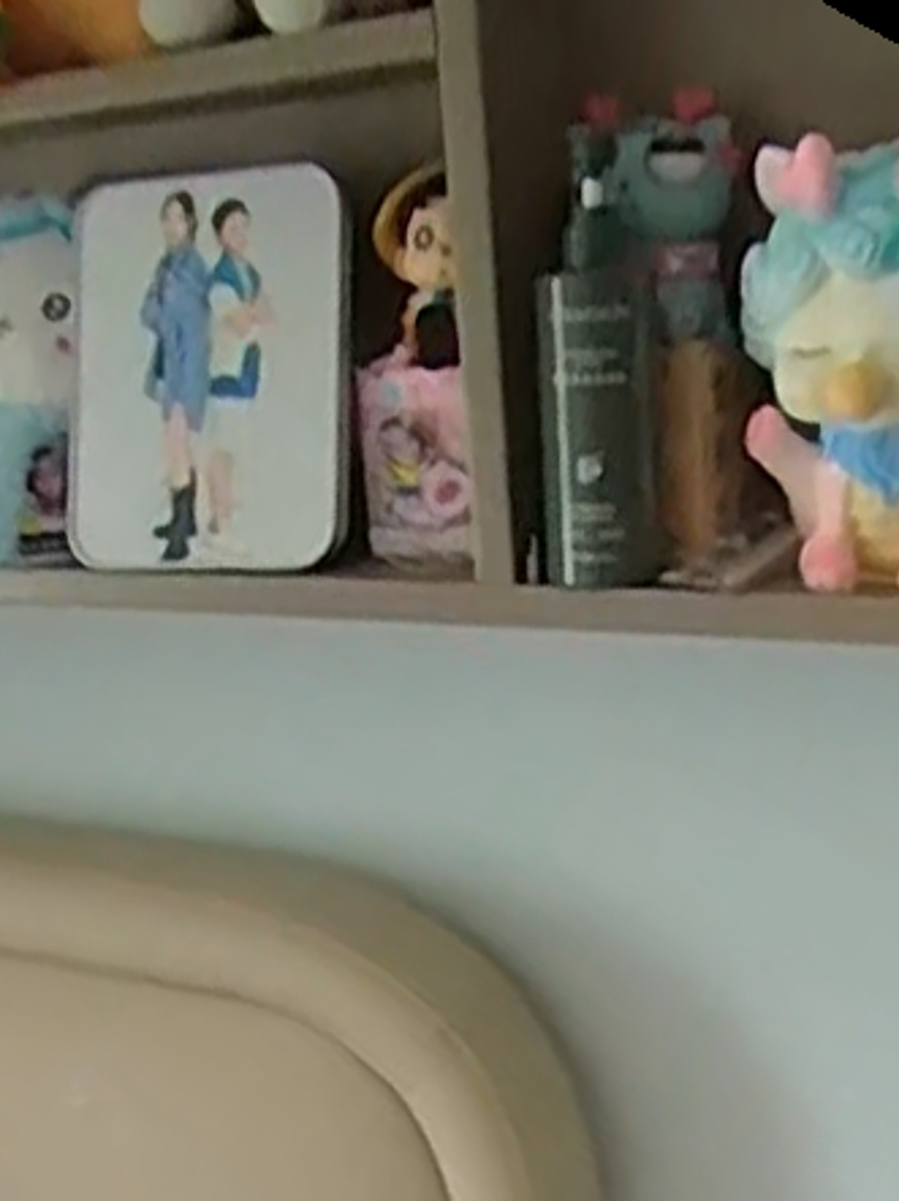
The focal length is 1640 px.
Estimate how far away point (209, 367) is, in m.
0.818
